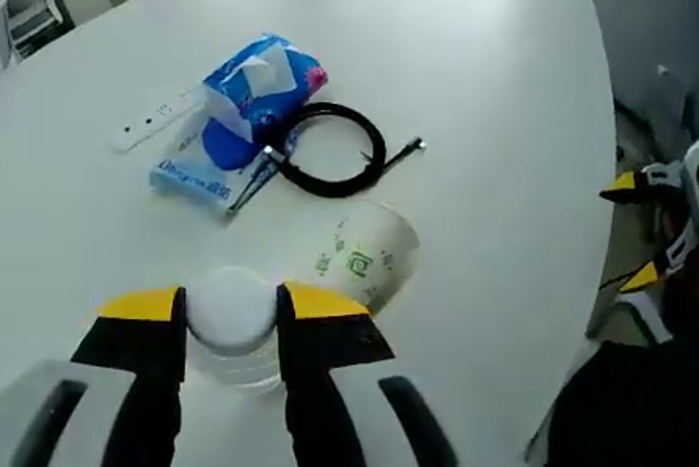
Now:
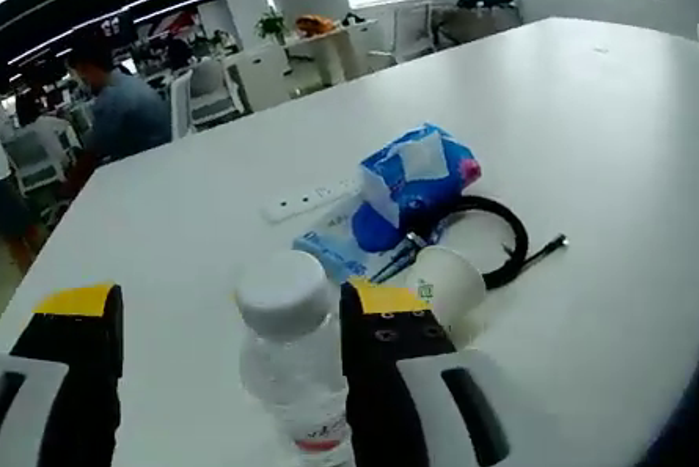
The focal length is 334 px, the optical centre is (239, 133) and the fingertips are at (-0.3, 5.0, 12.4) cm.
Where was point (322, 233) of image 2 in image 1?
[177, 159]
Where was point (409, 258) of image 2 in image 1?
[268, 172]
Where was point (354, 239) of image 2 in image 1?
[209, 159]
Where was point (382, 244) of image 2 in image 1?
[238, 160]
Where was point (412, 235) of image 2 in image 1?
[268, 149]
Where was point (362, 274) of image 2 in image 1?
[227, 197]
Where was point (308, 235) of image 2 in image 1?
[163, 163]
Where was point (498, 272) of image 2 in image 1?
[358, 178]
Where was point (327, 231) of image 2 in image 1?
[181, 156]
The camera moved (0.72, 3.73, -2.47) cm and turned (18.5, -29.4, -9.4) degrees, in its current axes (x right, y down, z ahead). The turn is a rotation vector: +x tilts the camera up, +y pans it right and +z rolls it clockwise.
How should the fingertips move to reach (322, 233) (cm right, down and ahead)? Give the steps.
Same point in image 1: (177, 159)
Lens distortion: too large to triangulate
Depth ~ 36.3 cm
Right of the camera ~ 9.5 cm
Down from the camera ~ 11.4 cm
Offset = (right, down, depth) - fingertips = (9.5, 11.4, 36.3) - (-0.3, 5.0, 12.4) = (9.8, 6.4, 23.9) cm
Between the fingers? no
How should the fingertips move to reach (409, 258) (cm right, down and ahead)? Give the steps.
Same point in image 1: (268, 172)
Lens distortion: too large to triangulate
Depth ~ 28.9 cm
Right of the camera ~ 17.1 cm
Down from the camera ~ 12.6 cm
Offset = (right, down, depth) - fingertips = (17.1, 12.6, 28.9) - (-0.3, 5.0, 12.4) = (17.4, 7.6, 16.5) cm
Between the fingers? no
